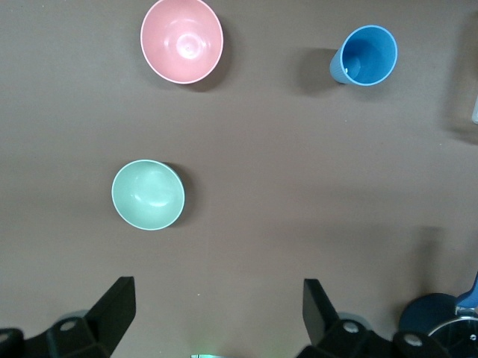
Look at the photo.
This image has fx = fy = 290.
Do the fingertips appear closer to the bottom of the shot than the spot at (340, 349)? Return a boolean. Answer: False
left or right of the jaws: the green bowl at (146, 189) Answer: left
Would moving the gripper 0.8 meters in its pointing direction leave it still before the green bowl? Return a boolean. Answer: False
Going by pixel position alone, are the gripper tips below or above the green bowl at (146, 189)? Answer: Below
